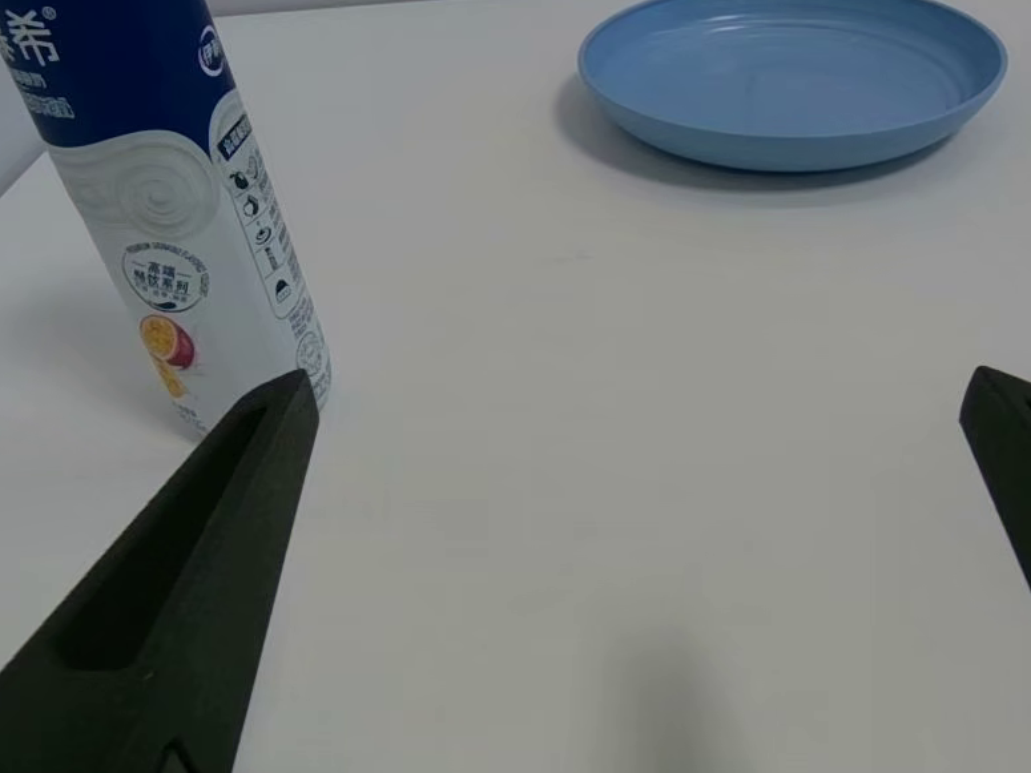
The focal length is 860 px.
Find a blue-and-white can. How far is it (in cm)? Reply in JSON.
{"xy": [97, 19], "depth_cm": 18.2}
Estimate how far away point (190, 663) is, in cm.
7.8
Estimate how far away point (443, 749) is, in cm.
19.0
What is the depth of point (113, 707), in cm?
6.9
